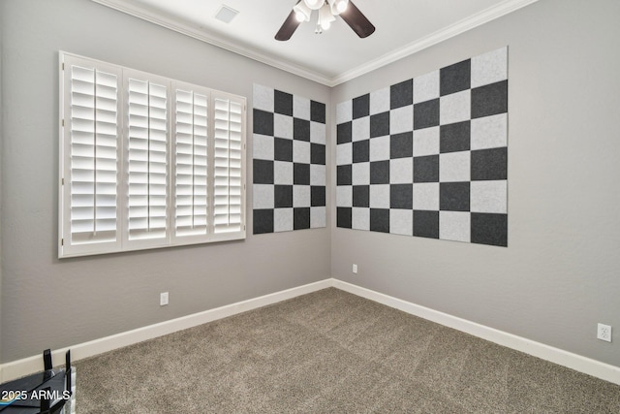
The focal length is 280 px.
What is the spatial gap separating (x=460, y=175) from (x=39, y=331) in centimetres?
350

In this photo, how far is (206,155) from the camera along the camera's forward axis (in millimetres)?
2629

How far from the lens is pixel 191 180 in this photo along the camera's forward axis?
253 cm

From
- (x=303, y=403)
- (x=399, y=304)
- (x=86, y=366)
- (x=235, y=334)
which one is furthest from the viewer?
(x=399, y=304)

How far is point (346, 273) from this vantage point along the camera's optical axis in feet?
11.9

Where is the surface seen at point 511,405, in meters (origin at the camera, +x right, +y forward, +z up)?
(1.18, 1.64, -1.16)

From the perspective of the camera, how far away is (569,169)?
2.00m

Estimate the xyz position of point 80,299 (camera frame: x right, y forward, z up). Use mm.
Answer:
(-1706, 2086, -685)

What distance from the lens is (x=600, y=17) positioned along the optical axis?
1874 millimetres

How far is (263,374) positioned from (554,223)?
237 centimetres

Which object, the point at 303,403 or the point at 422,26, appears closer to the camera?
the point at 303,403

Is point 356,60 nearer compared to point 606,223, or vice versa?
point 606,223

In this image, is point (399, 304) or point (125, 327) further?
point (399, 304)

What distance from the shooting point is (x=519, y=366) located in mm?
2021

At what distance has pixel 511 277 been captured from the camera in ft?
7.48

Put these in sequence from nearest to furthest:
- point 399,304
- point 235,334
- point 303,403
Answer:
1. point 303,403
2. point 235,334
3. point 399,304

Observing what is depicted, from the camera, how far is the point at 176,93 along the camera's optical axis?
245cm

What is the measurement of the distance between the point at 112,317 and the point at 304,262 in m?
1.97

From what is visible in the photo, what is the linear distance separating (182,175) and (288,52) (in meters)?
1.72

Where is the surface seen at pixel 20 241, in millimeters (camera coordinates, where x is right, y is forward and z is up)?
(-1942, 1881, -234)

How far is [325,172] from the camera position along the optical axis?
12.3ft

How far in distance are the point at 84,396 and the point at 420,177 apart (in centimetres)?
308

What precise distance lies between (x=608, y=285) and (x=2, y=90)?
417 cm
